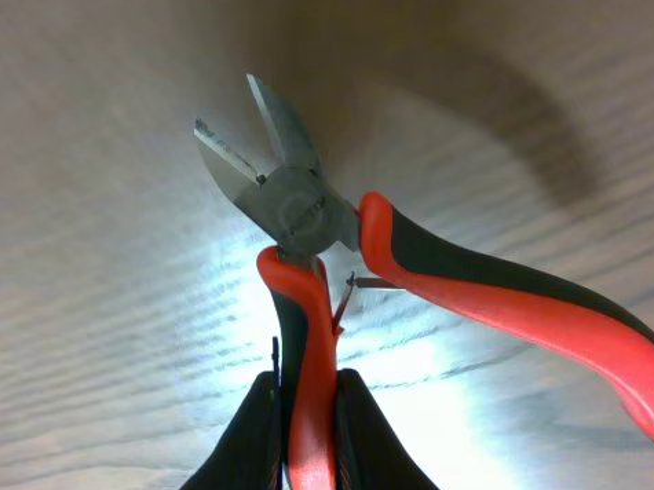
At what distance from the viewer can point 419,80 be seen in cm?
11.1

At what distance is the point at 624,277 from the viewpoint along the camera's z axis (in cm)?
13.0

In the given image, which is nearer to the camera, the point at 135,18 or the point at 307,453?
the point at 307,453

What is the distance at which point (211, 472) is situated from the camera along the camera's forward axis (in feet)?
0.192

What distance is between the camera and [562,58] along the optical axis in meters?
0.108

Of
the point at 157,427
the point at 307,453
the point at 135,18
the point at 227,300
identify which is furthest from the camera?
the point at 157,427

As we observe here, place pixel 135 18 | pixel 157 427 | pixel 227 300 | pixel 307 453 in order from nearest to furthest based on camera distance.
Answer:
pixel 307 453 → pixel 135 18 → pixel 227 300 → pixel 157 427

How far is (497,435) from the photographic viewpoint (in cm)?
15.4

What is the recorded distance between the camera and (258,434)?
0.223 ft

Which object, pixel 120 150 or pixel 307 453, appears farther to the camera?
pixel 120 150

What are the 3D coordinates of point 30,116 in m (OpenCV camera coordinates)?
(-0.081, -0.035, 0.117)

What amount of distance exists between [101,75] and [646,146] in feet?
0.460

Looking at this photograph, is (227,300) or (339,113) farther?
(227,300)

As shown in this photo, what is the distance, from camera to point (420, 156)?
11.8 centimetres

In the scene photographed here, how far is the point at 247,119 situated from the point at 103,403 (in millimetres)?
115

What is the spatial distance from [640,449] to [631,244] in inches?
3.01

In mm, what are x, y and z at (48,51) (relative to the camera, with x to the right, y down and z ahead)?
(-72, -50, 110)

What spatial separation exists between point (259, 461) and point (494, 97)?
98mm

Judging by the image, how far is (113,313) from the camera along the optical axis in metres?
0.141

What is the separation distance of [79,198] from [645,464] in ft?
0.664

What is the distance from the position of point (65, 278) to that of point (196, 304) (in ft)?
0.140

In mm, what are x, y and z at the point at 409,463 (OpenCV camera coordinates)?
(12, 31, 64)

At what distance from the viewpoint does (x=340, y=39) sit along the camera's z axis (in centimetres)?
10.8
